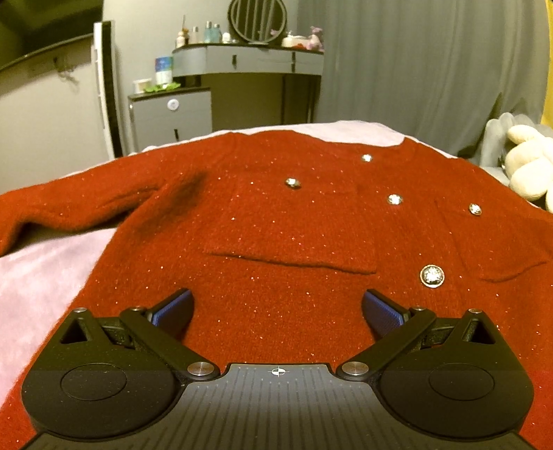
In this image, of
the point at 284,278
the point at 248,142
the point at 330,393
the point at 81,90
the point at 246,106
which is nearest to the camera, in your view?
the point at 330,393

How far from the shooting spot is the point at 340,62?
50.79 inches

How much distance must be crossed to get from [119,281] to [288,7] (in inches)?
78.71

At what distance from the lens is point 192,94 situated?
108.0cm

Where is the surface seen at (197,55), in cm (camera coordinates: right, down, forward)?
(-38.2, -81.7, 102.6)

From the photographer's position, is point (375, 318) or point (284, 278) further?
point (284, 278)

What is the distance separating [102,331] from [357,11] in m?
1.635

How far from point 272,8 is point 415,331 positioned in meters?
1.946

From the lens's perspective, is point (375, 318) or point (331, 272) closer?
point (375, 318)

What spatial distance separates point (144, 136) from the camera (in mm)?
1065

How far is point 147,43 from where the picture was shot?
3.526ft

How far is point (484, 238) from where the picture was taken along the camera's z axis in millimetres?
201

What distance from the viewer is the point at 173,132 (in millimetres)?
1130

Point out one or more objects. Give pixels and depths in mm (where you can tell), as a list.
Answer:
- cream plush toy (529,166)
- pink bed cover (42,275)
- grey dresser (249,64): 1163 mm
- small cabinet (172,117): 1089 mm
- small red knit cardigan (277,222): 196 mm

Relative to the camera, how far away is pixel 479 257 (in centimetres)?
18.0

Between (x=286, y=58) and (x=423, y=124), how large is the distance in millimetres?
816

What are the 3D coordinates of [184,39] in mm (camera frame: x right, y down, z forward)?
(-522, -1047, 1131)

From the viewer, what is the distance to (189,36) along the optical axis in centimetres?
115.7
